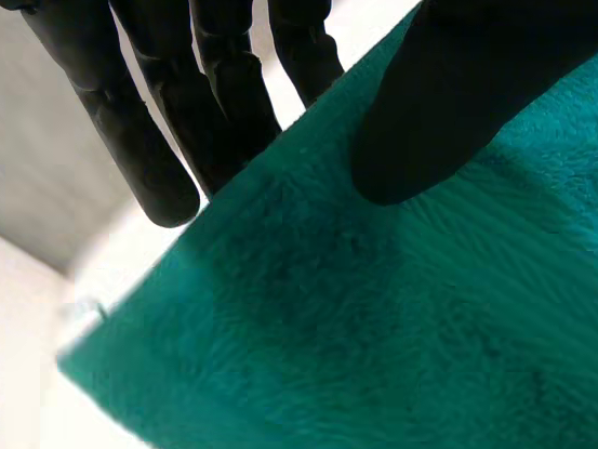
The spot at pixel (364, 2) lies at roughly 57.5 centimetres from the camera.
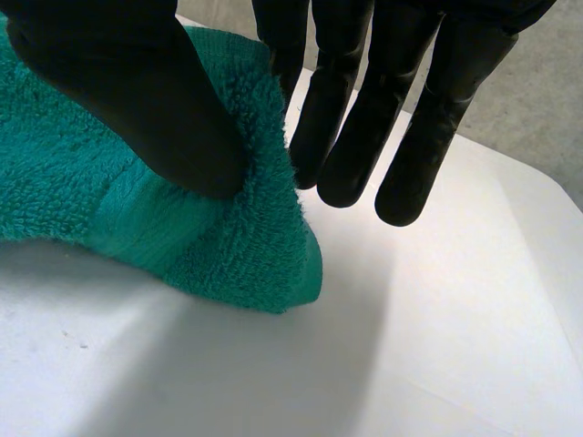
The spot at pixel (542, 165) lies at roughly 58.5 centimetres from the camera.
